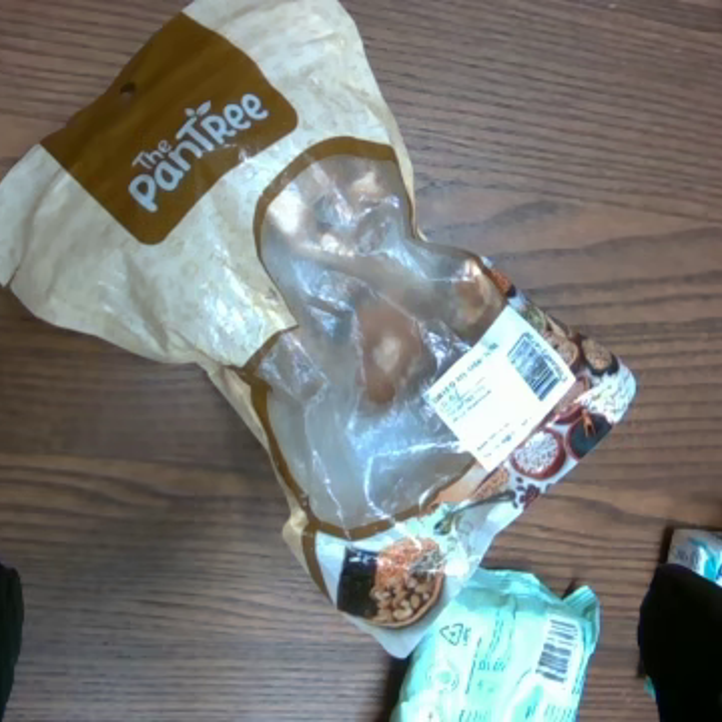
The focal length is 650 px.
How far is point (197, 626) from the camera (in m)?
0.258
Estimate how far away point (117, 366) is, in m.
0.245
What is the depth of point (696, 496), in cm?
29.3
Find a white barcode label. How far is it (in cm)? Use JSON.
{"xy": [506, 382], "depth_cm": 23.2}
